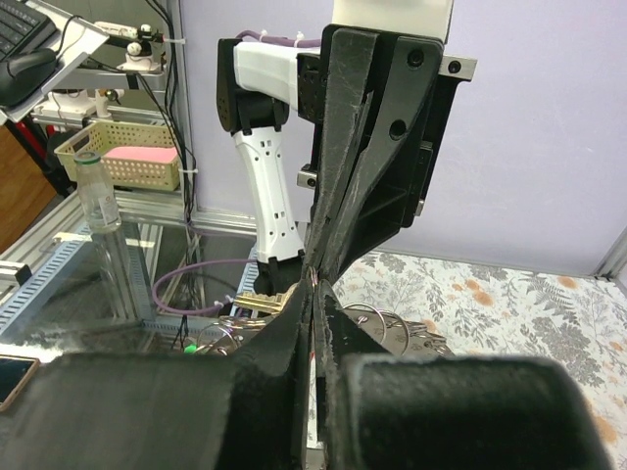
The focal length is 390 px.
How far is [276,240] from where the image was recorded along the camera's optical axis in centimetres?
56.8

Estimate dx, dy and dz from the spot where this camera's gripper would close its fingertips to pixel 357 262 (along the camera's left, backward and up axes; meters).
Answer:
(-0.087, -0.677, -0.032)

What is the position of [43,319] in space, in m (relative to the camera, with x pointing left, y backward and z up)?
(0.450, -0.624, -0.132)

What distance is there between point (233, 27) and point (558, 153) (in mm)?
678

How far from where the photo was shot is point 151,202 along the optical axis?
92.5cm

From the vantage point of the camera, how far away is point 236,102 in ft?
1.68

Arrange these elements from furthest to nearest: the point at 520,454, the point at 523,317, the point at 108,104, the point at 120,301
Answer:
the point at 108,104 → the point at 523,317 → the point at 120,301 → the point at 520,454

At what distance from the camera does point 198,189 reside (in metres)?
0.88

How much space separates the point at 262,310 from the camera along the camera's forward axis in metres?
0.65

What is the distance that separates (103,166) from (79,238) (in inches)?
6.40

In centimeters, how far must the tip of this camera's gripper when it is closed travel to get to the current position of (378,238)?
7.7

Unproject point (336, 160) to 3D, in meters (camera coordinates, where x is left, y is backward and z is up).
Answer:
(-0.009, -0.180, 0.037)

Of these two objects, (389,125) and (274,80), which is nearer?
(389,125)

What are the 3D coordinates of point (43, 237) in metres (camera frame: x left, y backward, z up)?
(0.562, -0.779, 0.004)

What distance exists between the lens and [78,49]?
0.53 meters

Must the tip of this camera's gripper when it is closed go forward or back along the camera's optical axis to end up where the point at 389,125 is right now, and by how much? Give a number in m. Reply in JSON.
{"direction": "forward", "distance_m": 0.029}

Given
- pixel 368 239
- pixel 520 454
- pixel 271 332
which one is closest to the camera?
pixel 520 454

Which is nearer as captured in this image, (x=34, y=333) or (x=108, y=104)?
(x=34, y=333)

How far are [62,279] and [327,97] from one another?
0.71 m

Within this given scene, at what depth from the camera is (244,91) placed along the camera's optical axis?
1.673 ft

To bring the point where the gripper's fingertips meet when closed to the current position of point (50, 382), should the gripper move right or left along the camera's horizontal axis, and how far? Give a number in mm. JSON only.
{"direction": "left", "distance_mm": 22}

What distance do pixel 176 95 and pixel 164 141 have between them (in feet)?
1.32

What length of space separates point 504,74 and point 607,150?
0.921 feet

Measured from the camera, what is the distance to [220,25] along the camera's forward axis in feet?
2.22

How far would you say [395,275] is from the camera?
2.648 feet

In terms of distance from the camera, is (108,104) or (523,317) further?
(108,104)

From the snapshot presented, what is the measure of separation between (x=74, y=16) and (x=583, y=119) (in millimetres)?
895
